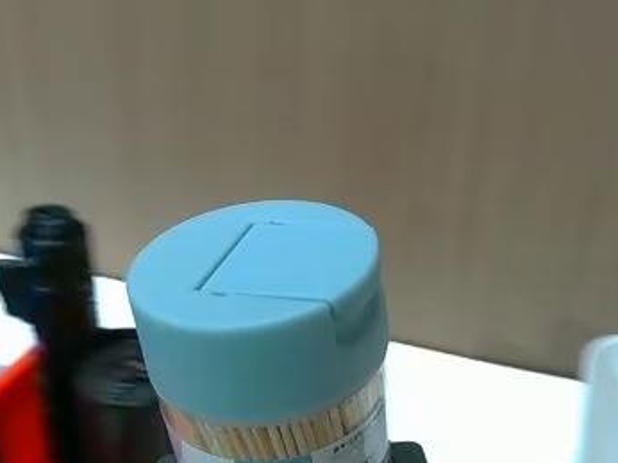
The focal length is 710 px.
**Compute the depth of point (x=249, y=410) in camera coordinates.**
11.1 centimetres

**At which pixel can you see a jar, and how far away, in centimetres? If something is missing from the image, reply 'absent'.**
(x=270, y=417), 11.2 centimetres

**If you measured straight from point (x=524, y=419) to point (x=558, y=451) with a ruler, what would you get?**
3.3 centimetres

